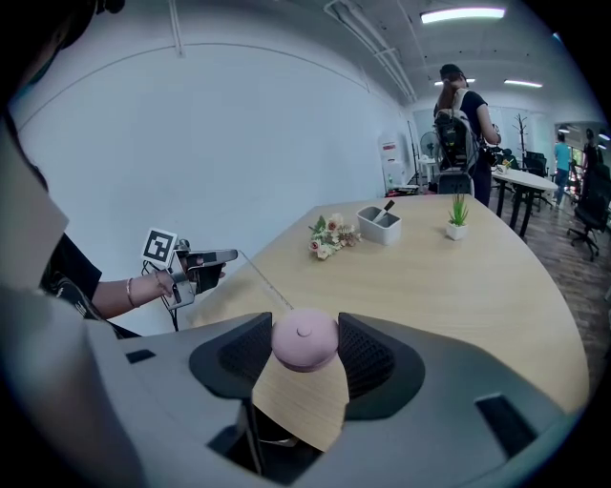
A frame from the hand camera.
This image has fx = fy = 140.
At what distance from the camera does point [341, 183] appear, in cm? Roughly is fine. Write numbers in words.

one hundred thirty-two centimetres

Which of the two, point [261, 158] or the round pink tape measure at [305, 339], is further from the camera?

point [261, 158]

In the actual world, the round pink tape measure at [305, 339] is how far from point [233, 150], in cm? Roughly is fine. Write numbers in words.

ninety-one centimetres

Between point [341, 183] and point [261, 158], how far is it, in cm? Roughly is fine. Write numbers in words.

eighty-two centimetres

